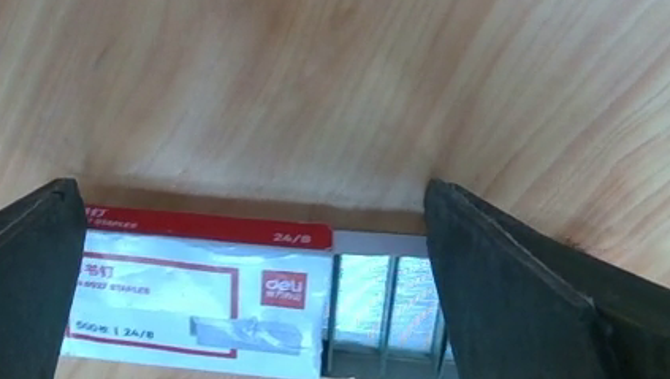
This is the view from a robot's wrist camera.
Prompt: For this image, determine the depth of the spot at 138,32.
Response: 136 millimetres

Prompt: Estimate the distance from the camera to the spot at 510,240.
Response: 113 millimetres

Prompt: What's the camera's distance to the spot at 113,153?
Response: 150 millimetres

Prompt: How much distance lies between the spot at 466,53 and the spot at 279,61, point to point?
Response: 38 millimetres

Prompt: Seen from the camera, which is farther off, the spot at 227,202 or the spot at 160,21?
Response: the spot at 227,202

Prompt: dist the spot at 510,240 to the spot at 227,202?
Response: 69 millimetres

